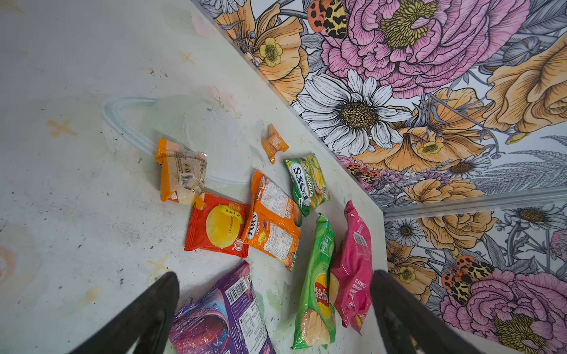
**The large pink packet at (351,268) less wide than 120 mm?
A. No
B. Yes**
B.

**Please give distance of the green chips packet at (310,186) from the small orange packet at (272,234).
A. 287 mm
B. 173 mm
C. 104 mm**
B.

